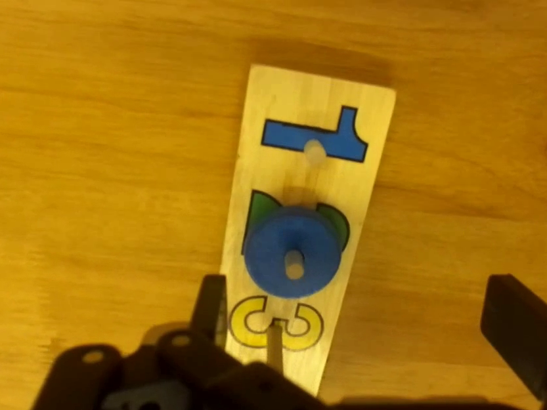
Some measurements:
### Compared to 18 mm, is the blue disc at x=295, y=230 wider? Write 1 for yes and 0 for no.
1

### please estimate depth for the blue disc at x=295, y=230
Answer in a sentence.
Relative to the camera, the blue disc at x=295, y=230 sits at a depth of 186 mm.

